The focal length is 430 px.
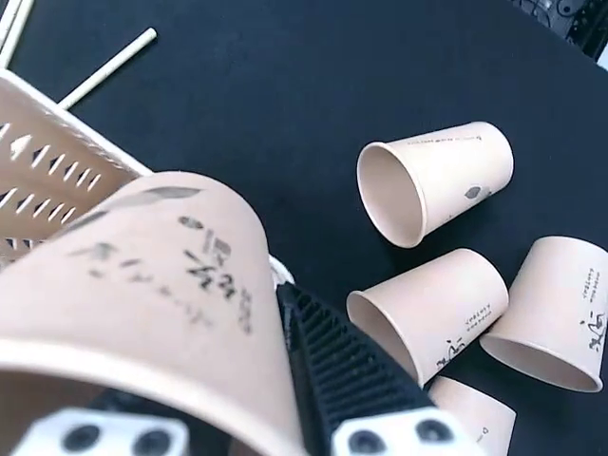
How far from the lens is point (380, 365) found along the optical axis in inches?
3.79

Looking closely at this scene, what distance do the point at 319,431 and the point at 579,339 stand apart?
0.801 feet

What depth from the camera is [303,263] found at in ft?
1.062

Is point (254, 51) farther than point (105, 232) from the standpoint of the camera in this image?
Yes

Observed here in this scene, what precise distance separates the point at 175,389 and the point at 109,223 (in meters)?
0.047

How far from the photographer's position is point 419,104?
35.0 cm

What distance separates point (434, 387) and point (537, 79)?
10.52 inches

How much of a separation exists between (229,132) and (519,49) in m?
0.255

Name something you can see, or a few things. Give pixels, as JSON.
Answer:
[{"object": "paper cup", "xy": [162, 275]}]

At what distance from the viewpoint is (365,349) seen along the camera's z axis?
0.332 feet

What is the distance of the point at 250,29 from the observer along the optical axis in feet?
1.105

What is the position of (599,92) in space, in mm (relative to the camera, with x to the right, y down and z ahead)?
(260, -113, 372)

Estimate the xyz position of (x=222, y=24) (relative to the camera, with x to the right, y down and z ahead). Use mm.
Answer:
(-59, -154, 334)

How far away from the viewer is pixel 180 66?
0.326m

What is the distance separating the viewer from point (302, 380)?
99 mm

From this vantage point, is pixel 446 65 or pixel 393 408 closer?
pixel 393 408

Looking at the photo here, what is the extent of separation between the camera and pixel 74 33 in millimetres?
317

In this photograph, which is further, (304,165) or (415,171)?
(304,165)
